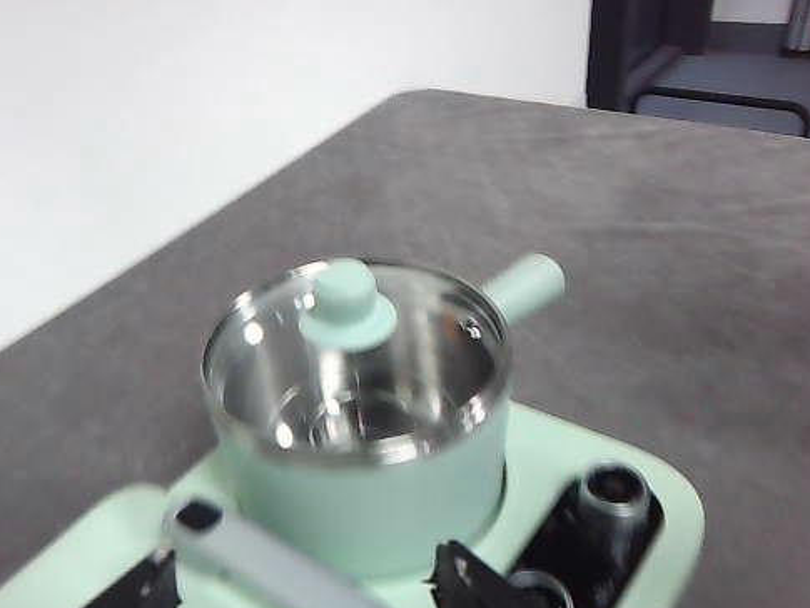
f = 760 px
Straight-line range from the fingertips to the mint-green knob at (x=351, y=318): 0.247m.
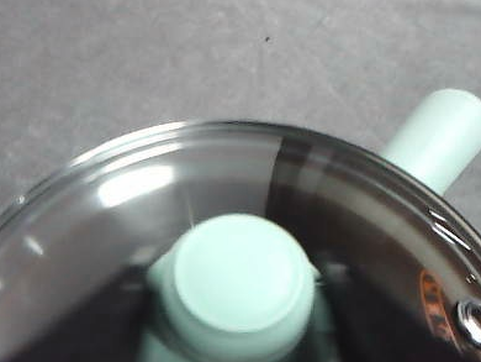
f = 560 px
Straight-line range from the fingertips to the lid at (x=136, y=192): 0.060m.
